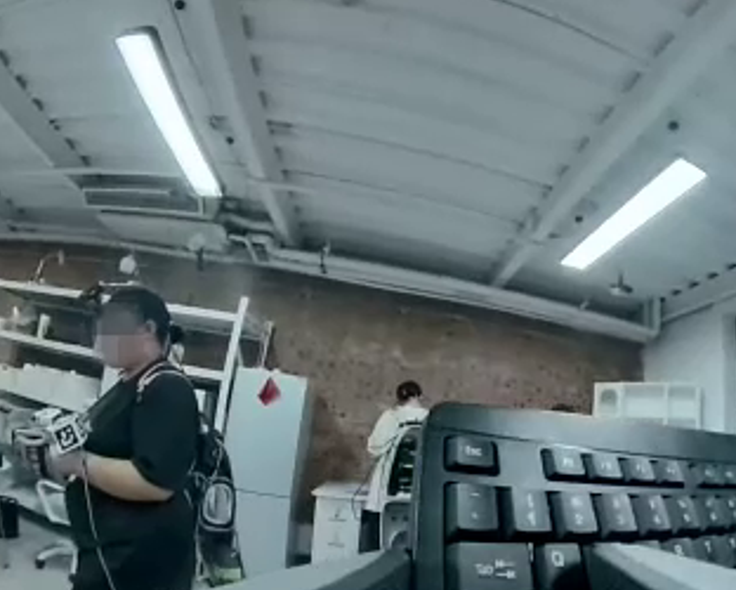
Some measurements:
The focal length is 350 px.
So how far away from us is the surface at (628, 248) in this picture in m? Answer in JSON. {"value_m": 2.44}
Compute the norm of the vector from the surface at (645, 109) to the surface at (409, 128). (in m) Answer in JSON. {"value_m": 1.31}
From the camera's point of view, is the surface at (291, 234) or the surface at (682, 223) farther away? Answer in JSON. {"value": "surface at (291, 234)"}
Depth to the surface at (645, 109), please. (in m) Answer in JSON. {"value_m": 1.23}
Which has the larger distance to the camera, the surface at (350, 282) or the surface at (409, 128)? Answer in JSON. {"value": "surface at (350, 282)"}
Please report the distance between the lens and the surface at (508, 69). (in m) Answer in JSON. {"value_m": 1.57}
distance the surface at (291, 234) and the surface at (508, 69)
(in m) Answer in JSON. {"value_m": 2.27}
